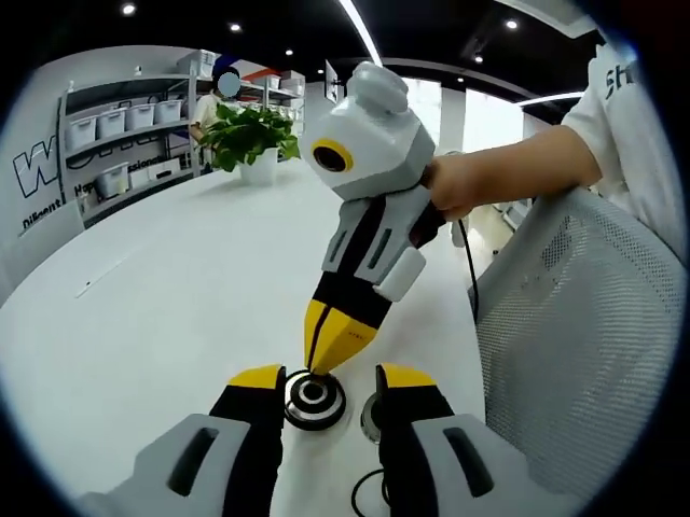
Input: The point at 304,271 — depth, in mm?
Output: 289 millimetres
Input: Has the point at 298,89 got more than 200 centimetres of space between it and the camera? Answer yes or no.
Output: yes
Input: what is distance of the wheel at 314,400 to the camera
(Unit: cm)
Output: 13.1 centimetres
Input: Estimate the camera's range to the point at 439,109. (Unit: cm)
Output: 410.2 centimetres
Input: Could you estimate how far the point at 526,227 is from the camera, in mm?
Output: 203 millimetres
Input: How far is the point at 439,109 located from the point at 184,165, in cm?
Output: 524.1 centimetres
